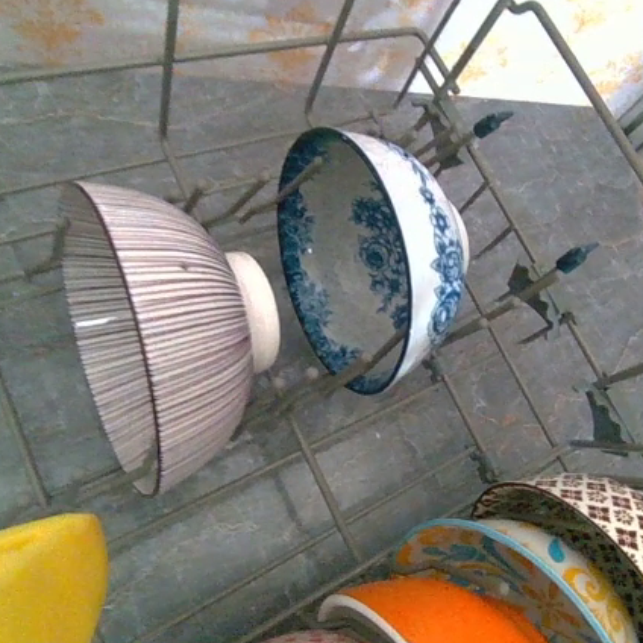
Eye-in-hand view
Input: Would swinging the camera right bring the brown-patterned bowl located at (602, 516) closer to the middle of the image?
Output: yes
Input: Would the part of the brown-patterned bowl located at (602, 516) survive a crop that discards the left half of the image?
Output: yes
